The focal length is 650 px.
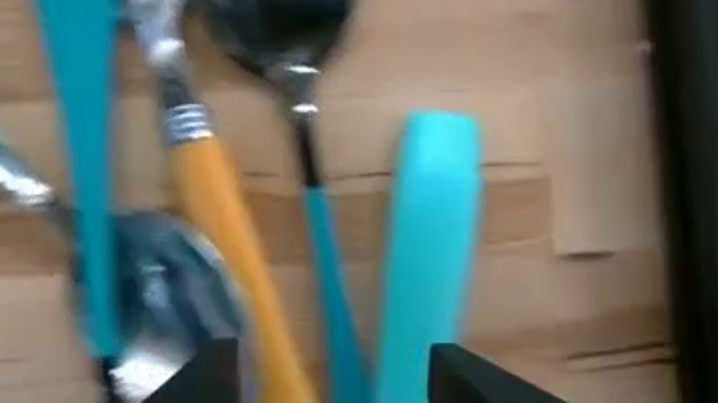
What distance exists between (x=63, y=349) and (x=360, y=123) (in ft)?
0.303

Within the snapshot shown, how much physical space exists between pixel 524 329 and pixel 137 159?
10.4 cm

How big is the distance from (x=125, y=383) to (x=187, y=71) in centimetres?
7.8

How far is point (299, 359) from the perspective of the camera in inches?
6.04

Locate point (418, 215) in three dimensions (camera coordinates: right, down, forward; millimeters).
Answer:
(13, 4, 155)

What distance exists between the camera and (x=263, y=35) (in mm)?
159

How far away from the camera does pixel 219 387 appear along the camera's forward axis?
8.1cm

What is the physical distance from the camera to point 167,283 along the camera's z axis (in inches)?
5.72

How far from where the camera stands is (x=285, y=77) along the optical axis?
16.2cm

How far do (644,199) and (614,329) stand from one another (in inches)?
1.29

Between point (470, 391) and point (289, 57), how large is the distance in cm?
10.1

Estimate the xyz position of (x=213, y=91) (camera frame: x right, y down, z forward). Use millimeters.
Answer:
(-37, -28, 163)

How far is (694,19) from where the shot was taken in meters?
0.163

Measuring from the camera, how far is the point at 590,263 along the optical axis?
16.3 centimetres

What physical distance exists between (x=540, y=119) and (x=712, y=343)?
65 millimetres

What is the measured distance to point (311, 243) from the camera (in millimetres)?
159

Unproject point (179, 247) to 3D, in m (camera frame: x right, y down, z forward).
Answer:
(-0.043, 0.011, 0.150)

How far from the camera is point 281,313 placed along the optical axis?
0.152 m
